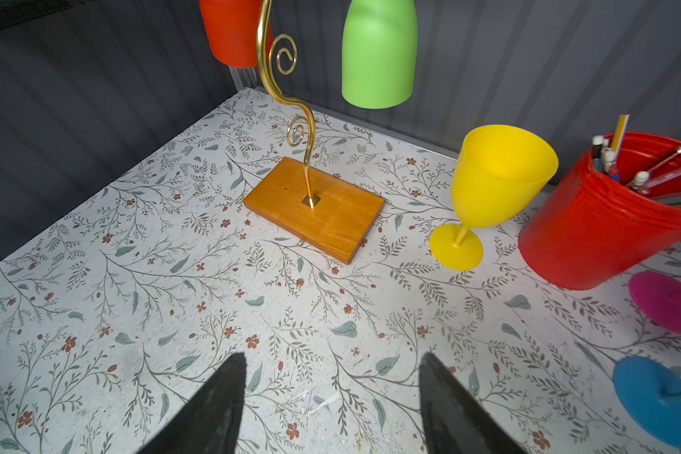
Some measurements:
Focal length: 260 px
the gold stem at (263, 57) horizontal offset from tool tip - Left by 62 millimeters.
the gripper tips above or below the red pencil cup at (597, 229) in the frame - Below.
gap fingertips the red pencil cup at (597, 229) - 325 millimeters.
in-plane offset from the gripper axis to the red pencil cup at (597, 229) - Right by 276 millimeters, down by 38 millimeters.
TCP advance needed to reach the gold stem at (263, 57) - 224 millimeters.
